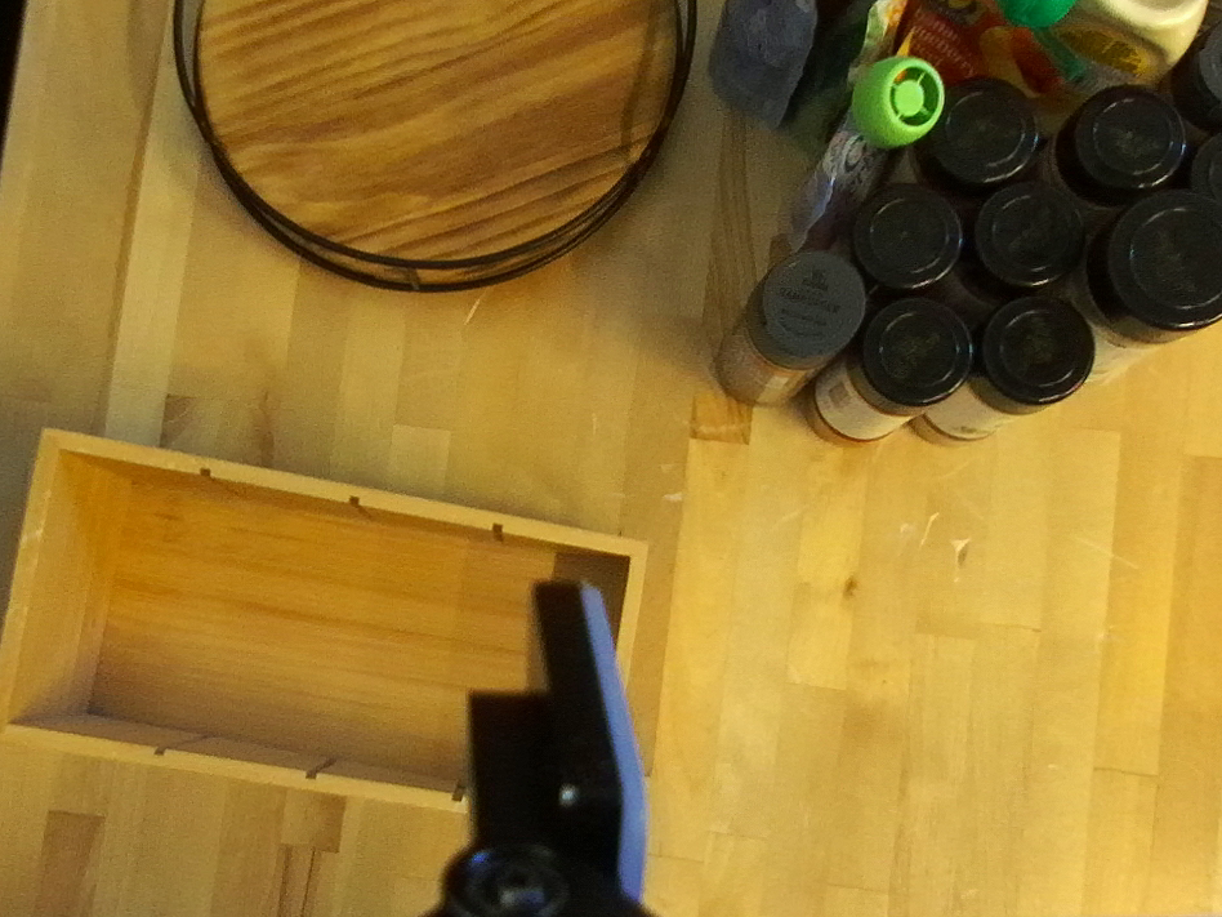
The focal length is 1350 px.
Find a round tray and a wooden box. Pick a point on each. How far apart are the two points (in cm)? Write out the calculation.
Round tray: at (432, 7), depth ~ 64.2 cm
Wooden box: at (268, 615), depth ~ 63.9 cm
Gap in the image plane ~ 29.9 cm
Depth gap = 64.2 - 63.9 = 0.3 cm
Total distance = sqrt(gap in the image plane**2 + depth gap**2) = sqrt(29.9**2 + 0.3**2) = 29.9 cm
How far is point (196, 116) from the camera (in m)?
0.645
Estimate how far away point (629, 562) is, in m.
0.585
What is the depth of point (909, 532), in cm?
63.0
